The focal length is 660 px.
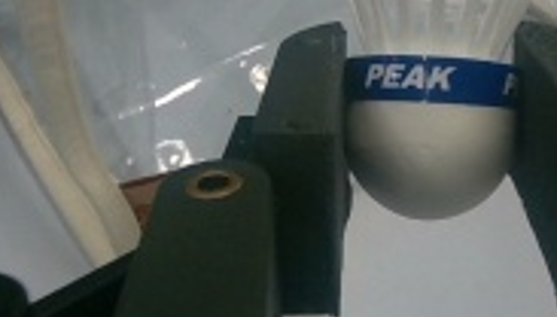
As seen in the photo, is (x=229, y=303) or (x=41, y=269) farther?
(x=41, y=269)

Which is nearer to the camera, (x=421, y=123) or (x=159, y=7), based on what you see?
(x=421, y=123)

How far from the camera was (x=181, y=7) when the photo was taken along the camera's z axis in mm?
352

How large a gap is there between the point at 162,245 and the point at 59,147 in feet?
0.478

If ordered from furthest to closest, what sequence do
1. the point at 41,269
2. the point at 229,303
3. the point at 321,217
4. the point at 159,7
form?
the point at 159,7
the point at 41,269
the point at 321,217
the point at 229,303

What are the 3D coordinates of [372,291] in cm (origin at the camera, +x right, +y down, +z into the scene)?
(3.5, 4.9, 24.7)

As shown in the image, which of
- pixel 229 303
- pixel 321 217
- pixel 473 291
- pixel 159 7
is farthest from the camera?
pixel 159 7

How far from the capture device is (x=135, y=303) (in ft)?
0.198

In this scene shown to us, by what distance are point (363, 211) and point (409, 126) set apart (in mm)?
179

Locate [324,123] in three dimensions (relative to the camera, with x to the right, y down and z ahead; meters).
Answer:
(0.006, -0.004, 0.079)

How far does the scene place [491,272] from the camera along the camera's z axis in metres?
0.246

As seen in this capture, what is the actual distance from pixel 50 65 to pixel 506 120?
5.17 inches

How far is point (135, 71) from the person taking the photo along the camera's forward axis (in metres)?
0.330

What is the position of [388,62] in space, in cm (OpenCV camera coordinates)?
(1.6, -1.4, 9.2)

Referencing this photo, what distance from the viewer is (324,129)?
7.7 centimetres

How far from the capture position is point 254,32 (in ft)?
1.105

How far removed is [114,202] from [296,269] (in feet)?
0.459

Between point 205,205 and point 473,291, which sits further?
point 473,291

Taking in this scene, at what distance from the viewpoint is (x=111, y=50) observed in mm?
343

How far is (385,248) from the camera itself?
257 mm

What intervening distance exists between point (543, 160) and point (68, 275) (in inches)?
8.47

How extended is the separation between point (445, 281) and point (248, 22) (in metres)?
0.169

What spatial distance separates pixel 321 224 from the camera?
0.263ft
